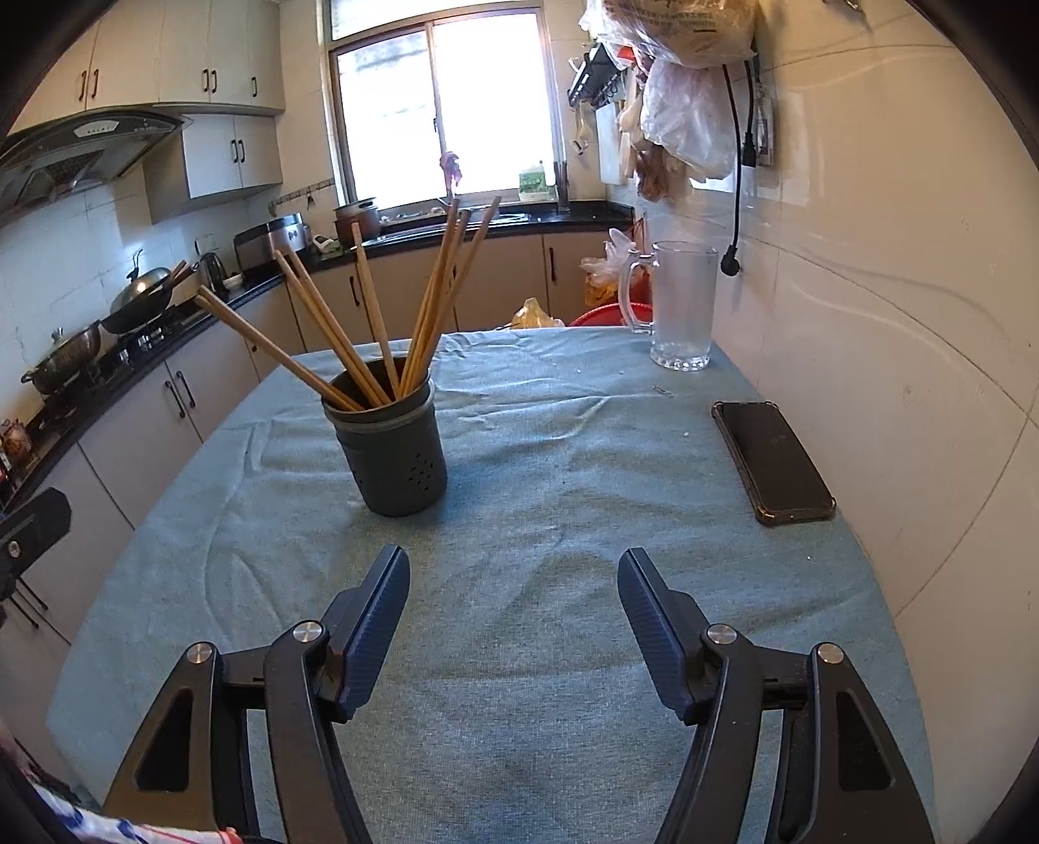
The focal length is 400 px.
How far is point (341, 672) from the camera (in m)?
0.067
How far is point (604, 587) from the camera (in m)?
0.237
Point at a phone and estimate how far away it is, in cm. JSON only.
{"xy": [784, 485], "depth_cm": 27.2}
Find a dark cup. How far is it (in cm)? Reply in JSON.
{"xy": [391, 446], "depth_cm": 26.1}
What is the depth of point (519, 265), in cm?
136.6
